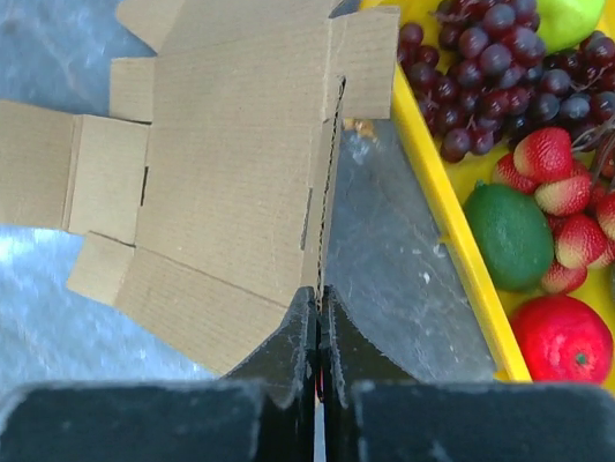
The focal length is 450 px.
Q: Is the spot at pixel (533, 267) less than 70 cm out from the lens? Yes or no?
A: Yes
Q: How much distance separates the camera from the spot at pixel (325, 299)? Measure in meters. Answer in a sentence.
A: Along the camera's viewing axis, the spot at pixel (325, 299) is 0.130 m out.
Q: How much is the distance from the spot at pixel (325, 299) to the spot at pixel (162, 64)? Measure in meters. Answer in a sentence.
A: The distance from the spot at pixel (325, 299) to the spot at pixel (162, 64) is 0.256 m.
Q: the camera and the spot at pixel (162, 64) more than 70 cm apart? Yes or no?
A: No
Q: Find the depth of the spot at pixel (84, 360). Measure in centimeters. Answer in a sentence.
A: The range from the camera to the spot at pixel (84, 360) is 34.3 cm.
